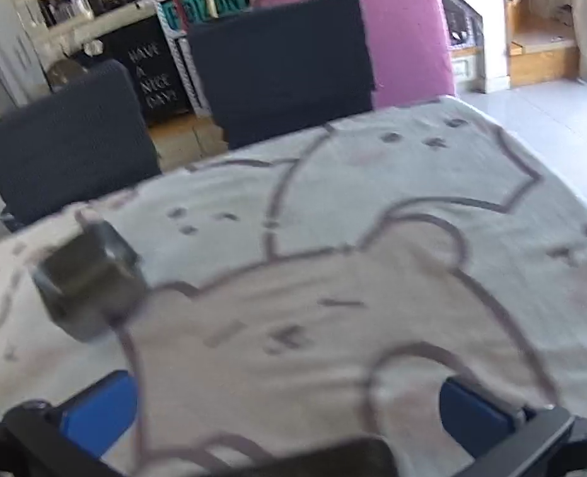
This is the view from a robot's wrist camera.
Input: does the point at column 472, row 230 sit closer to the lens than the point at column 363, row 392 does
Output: No
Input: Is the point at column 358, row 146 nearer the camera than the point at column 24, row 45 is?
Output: Yes
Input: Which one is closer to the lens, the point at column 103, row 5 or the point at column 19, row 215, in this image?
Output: The point at column 19, row 215
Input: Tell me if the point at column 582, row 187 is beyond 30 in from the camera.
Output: Yes
